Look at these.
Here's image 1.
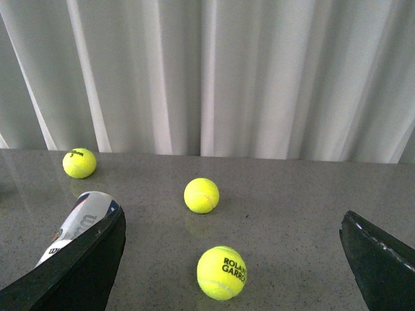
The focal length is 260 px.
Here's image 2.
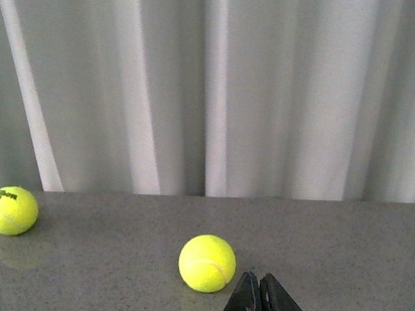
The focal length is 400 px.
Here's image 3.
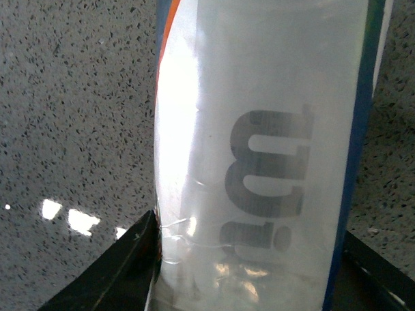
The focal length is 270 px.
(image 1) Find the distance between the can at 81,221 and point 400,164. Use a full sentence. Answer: The can at 81,221 and point 400,164 are 792 mm apart.
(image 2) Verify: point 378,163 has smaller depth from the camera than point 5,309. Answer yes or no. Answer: no
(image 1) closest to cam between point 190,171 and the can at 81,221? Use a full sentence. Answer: When point 190,171 and the can at 81,221 are compared by distance to the camera, the closer is the can at 81,221.
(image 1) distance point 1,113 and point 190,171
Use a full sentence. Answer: Measured point to point, point 1,113 and point 190,171 are 512 mm apart.
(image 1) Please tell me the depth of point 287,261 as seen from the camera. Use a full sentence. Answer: Looking through the camera, point 287,261 is about 413 mm away.
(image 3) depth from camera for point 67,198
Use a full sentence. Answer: Seen from the camera, point 67,198 lies at a depth of 164 mm.
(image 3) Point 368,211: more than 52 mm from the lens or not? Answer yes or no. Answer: yes
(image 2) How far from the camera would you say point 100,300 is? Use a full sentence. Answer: From the lens, point 100,300 is about 461 mm away.
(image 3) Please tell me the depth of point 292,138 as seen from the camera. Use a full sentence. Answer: The depth at point 292,138 is 67 mm.
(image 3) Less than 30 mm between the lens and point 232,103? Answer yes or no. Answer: no
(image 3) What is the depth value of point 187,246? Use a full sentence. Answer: Point 187,246 is at a depth of 70 mm.
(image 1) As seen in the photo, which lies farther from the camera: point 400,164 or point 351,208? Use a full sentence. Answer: Of point 400,164 and point 351,208, the one with the larger depth is point 400,164.
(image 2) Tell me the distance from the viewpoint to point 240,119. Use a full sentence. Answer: The camera is separated from point 240,119 by 624 mm.
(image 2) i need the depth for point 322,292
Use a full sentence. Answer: Judging by eye, point 322,292 is 476 mm from the camera.
